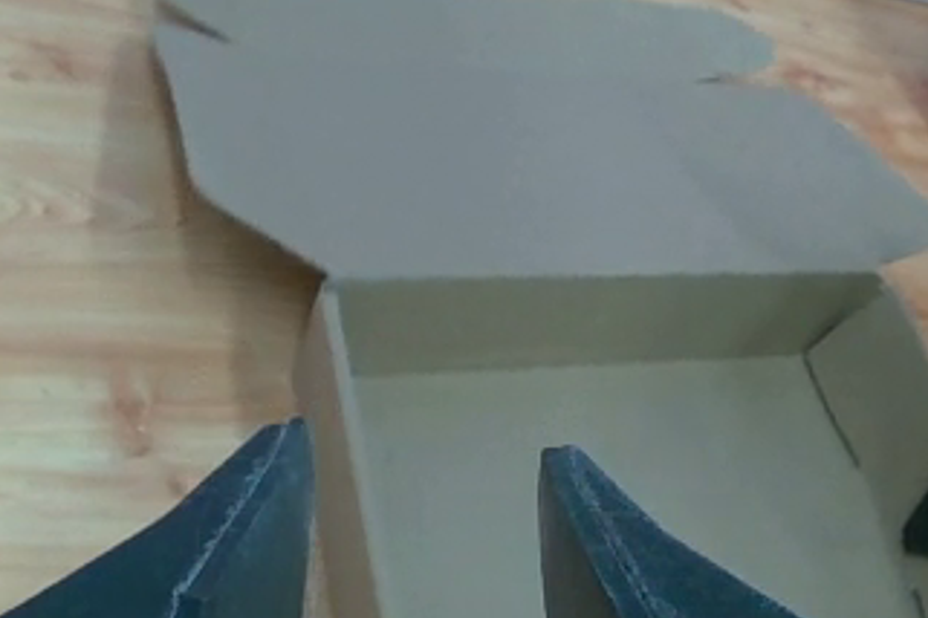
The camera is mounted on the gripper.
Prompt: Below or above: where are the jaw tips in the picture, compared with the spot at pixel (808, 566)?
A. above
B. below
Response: A

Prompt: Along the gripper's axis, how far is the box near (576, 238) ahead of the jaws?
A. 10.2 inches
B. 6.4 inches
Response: A

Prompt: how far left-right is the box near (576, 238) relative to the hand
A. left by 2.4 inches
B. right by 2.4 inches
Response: B

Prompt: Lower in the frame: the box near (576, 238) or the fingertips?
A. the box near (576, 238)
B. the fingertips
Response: B

